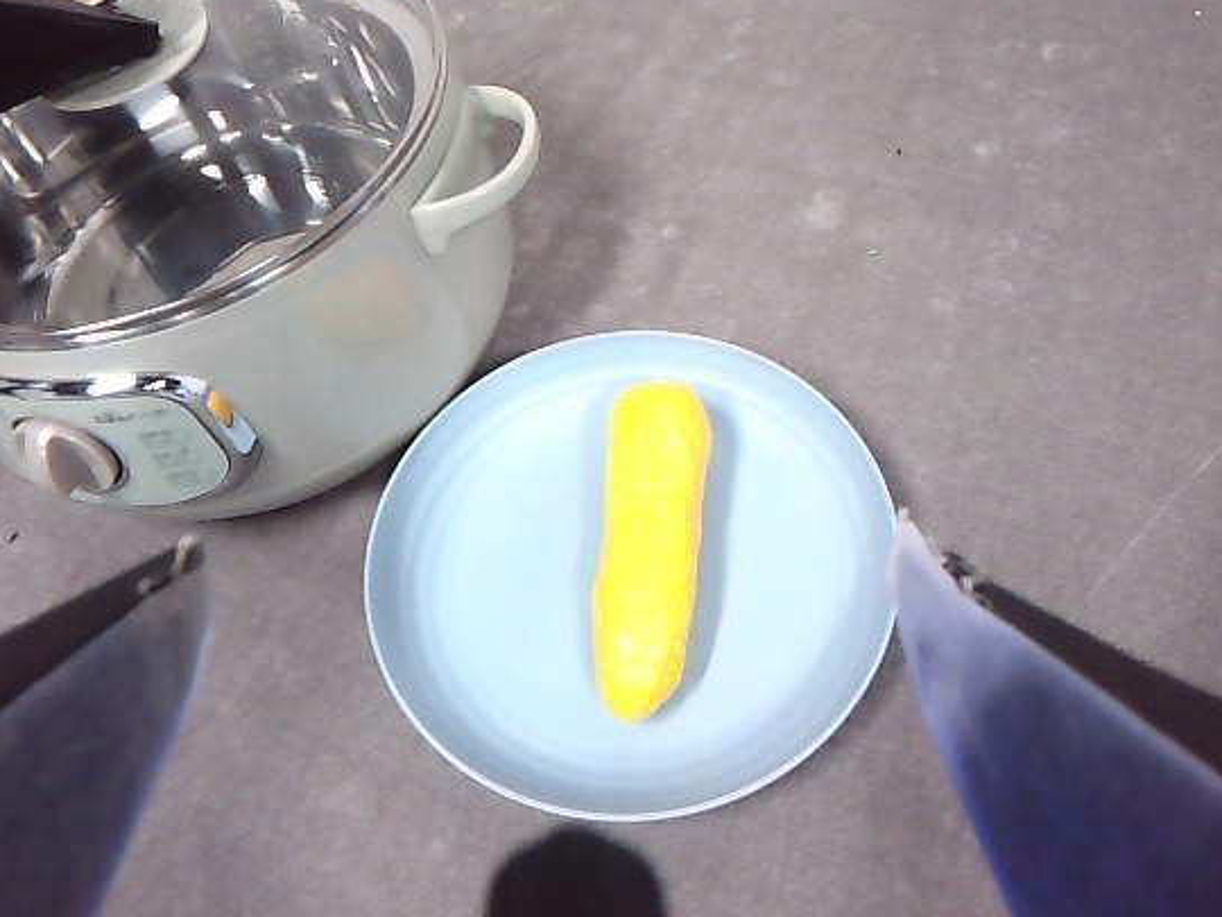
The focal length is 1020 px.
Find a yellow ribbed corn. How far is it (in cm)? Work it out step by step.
Position in the image: (643, 594)
Edges: (631, 719), (665, 383)
Span in the image = √((665 − 631)² + (719 − 383)²) = 338 px
Real span ≈ 12.7 cm
Depth = focal length × real span / span in the image = 1020 × 12.7 / 338 = 38.3 cm
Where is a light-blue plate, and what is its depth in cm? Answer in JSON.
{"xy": [487, 521], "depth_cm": 41.8}
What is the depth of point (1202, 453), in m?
0.390
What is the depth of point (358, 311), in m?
0.372
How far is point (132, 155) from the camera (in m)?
0.484
